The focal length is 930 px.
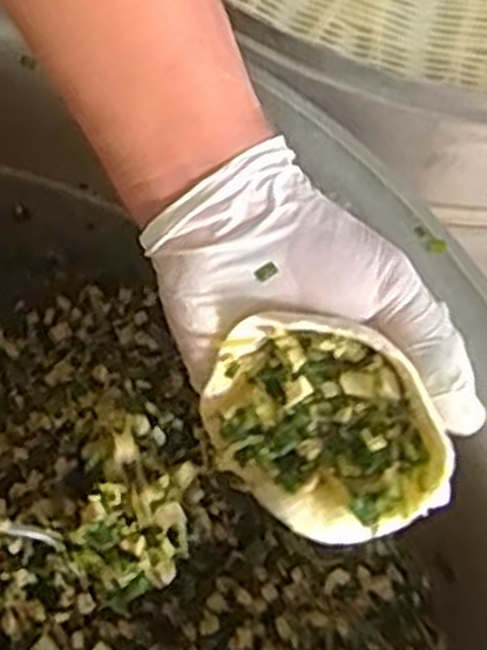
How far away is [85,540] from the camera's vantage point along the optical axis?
43.2cm

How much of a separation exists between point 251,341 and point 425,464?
8.0 cm

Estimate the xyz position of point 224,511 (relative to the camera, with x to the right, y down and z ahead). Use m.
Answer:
(-0.010, 0.096, 0.481)

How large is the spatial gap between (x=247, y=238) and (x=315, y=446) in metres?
0.086

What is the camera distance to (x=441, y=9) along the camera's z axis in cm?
46.0

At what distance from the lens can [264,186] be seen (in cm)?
35.6

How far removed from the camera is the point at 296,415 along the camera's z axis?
0.373m

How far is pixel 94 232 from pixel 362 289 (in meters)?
0.227

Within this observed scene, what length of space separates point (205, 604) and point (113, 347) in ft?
0.503

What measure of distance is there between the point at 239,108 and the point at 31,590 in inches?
10.66

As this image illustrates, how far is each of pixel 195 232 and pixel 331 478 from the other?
0.110 m

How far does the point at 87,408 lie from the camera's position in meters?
0.485

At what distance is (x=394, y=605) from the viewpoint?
1.469 ft

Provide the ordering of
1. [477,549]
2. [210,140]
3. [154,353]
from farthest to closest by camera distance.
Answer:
[154,353] → [477,549] → [210,140]

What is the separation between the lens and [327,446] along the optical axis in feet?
1.212

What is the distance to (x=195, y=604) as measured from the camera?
1.560ft

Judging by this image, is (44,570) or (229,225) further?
(44,570)

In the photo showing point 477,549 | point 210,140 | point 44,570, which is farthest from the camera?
point 44,570

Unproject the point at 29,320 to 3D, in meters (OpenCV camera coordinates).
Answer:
(-0.133, -0.003, 0.569)

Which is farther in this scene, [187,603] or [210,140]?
[187,603]

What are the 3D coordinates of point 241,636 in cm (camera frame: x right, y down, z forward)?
(-0.2, 15.0, 45.4)

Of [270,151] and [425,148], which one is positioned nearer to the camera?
[270,151]

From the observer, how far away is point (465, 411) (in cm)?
35.7
